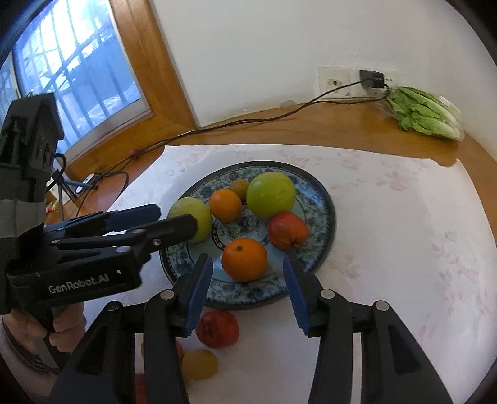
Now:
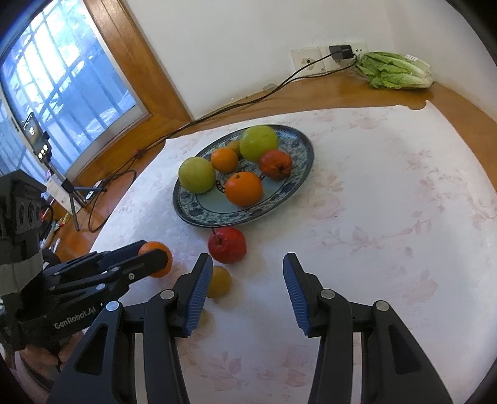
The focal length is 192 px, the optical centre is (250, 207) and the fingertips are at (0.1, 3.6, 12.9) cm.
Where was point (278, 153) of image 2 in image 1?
[293, 219]
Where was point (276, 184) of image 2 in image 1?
[282, 253]
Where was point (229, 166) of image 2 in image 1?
[229, 215]
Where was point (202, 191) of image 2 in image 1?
[195, 241]
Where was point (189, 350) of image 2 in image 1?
out of view
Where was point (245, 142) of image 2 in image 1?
[255, 194]
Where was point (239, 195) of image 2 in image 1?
[238, 271]
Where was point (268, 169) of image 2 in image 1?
[278, 242]
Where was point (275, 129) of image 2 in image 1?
[292, 175]
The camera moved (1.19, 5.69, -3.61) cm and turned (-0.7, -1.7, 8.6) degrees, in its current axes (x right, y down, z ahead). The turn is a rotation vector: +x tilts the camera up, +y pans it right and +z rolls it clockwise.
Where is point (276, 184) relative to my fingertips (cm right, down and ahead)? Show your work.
Same point in image 1: (282, 253)
Lens distortion: small
With the camera's turn undone = (282, 253) rotated by (0.7, 1.7, -8.6) degrees = (294, 245)
Disparity in y = 245 - 184 = 61 px
Pixels from centre = 245 - 207 = 38 px
Depth = (focal length · move down - pixels from centre · move ahead) / disparity = (192 · 5.69 - 38 · (-3.61)) / 61 = (1092.48 - (-137.18)) / 61 = 1229.66 / 61 = 20.2 cm
Right of the camera = (x - centre x) · depth / focal length = (276 - 250) · 20.2 / 192 = 2.7 cm
Down from the camera = (y - centre y) · depth / focal length = (184 - 207) · 20.2 / 192 = -2.4 cm
Offset = (right, down, depth) - fingertips = (2.7, -2.4, 20.2) - (0.1, 3.6, 12.9) = (2.6, -6.0, 7.3) cm
Between the fingers? no
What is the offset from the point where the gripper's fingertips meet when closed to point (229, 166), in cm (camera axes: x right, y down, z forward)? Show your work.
Same point in image 1: (229, 215)
Lens distortion: small
With the camera's turn undone = (229, 215) rotated by (0.7, 1.7, -8.6) degrees = (236, 215)
Disparity in y = 215 - 166 = 49 px
Pixels from centre = 215 - 207 = 8 px
Depth = (focal length · move down - pixels from centre · move ahead) / disparity = (192 · 5.69 - 8 · (-3.61)) / 49 = (1092.48 - (-28.88)) / 49 = 1121.36 / 49 = 22.9 cm
Right of the camera = (x - centre x) · depth / focal length = (229 - 250) · 22.9 / 192 = -2.5 cm
Down from the camera = (y - centre y) · depth / focal length = (166 - 207) · 22.9 / 192 = -4.9 cm
Offset = (right, down, depth) - fingertips = (-2.5, -4.9, 22.9) - (0.1, 3.6, 12.9) = (-2.6, -8.5, 10.0) cm
Between the fingers? no
